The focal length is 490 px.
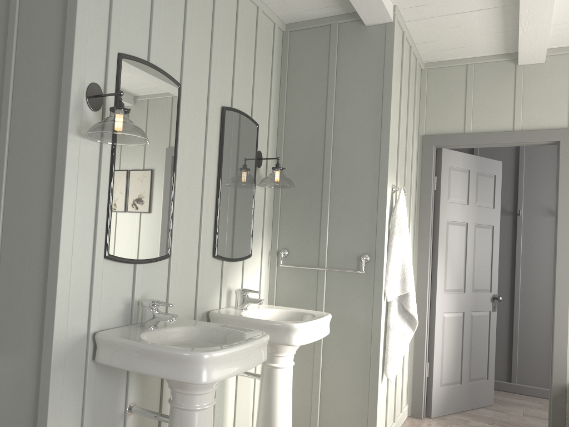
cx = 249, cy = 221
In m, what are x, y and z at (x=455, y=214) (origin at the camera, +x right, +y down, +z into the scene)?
(1.65, -0.05, 3.94)

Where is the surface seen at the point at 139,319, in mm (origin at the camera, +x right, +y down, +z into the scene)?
(-485, 429, 2146)

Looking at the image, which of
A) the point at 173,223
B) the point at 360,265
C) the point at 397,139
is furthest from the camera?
the point at 397,139

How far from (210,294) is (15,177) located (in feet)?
3.85

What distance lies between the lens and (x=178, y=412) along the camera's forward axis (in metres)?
1.91

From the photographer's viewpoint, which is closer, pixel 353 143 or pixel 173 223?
pixel 173 223

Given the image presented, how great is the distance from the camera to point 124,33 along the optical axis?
79.9 inches

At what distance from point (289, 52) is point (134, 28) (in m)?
1.53

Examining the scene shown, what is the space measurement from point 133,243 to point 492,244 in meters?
3.35

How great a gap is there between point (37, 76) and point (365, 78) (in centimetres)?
199

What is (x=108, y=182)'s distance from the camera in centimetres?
196

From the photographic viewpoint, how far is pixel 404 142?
344 cm

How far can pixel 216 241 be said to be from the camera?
8.77ft

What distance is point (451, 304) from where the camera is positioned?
3909mm

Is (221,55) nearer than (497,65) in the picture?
Yes

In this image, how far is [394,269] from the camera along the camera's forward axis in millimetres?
3001

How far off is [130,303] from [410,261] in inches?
70.7

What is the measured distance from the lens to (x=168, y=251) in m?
2.30

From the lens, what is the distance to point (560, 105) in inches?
137

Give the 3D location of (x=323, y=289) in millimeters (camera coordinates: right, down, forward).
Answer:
(468, 434, 3129)

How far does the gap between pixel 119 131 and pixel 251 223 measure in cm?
142

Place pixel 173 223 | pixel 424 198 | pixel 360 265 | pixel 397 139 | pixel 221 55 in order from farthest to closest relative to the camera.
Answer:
pixel 424 198
pixel 397 139
pixel 360 265
pixel 221 55
pixel 173 223

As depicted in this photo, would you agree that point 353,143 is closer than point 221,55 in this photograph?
No
